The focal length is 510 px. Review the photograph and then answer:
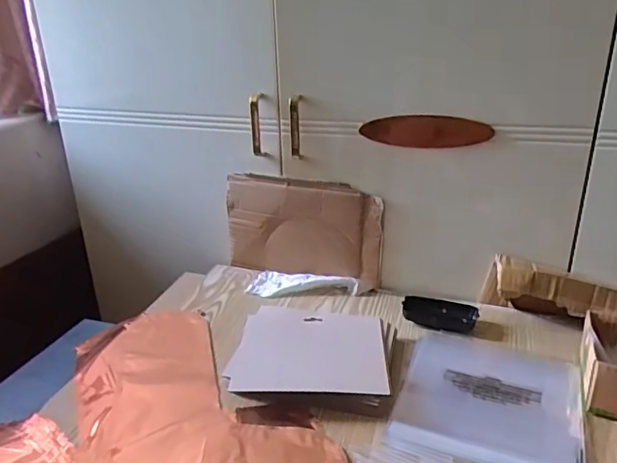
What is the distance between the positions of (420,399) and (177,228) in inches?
38.03

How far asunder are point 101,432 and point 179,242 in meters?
0.87

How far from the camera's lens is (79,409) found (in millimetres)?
637

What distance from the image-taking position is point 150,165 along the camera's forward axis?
134.5cm

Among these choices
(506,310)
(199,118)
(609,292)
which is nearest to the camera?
(609,292)

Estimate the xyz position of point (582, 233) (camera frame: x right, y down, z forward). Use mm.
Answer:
(417, 3, 784)

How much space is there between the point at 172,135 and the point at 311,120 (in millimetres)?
654

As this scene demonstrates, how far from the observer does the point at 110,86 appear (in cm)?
124.9

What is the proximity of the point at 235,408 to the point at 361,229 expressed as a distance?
0.37m

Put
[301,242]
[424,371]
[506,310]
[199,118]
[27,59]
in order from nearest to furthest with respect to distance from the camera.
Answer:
1. [424,371]
2. [506,310]
3. [301,242]
4. [27,59]
5. [199,118]

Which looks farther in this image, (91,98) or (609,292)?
(91,98)

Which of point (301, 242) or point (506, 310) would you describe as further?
point (301, 242)

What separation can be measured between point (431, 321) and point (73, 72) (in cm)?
94.2

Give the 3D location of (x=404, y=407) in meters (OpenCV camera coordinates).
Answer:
(0.116, 0.213, 0.624)

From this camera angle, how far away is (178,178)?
1420mm

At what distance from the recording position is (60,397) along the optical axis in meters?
0.67

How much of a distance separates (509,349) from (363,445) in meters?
0.29

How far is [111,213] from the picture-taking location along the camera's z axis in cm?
127.4

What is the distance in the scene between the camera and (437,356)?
714 mm

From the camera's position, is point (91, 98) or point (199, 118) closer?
point (91, 98)

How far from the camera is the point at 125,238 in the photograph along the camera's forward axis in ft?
4.32

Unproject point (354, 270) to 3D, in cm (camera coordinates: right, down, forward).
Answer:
(8.0, 6.7, 89.9)

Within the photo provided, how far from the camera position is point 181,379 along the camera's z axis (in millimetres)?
696
